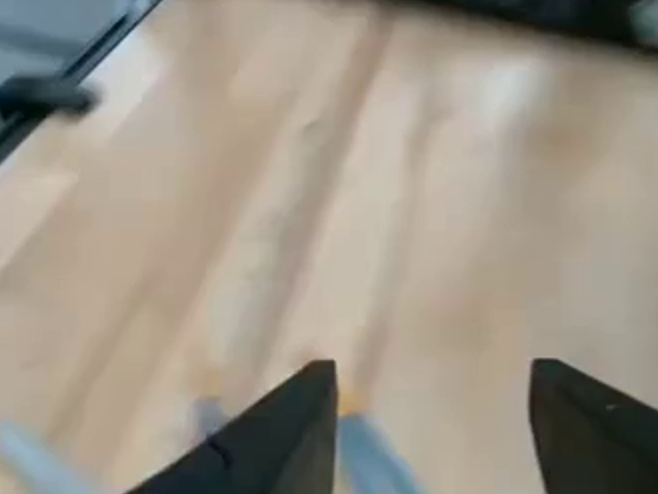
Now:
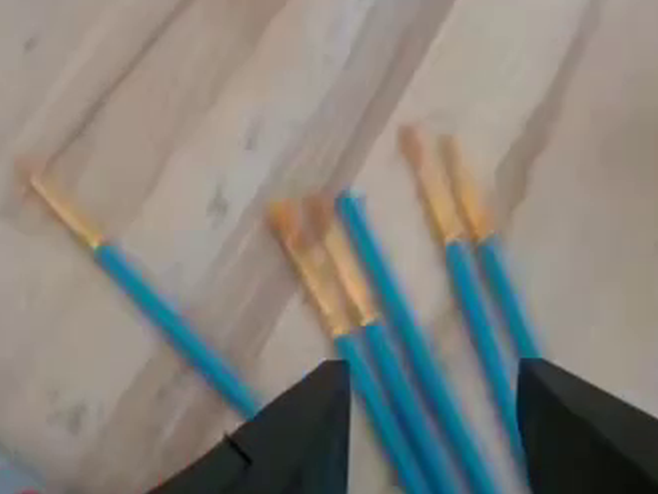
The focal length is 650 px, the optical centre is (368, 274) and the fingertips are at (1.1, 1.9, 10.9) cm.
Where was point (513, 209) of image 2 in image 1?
[371, 385]
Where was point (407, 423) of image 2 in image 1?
out of view
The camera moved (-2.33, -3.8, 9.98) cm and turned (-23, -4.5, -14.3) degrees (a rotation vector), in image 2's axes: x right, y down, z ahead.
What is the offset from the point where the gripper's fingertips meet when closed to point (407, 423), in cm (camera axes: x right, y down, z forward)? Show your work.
In image 1: out of view, so can't triangulate
Depth ≈ 16.9 cm
Right of the camera = (x - centre x) × depth / focal length = (407 - 368) × 16.9 / 650 = 1.0 cm
Down from the camera = (y - centre y) × depth / focal length = (423 - 274) × 16.9 / 650 = 3.9 cm
Offset = (right, down, depth) - fingertips = (1.0, 3.9, 16.9) - (1.1, 1.9, 10.9) = (-0.1, 2.0, 6.0) cm
Between the fingers? no
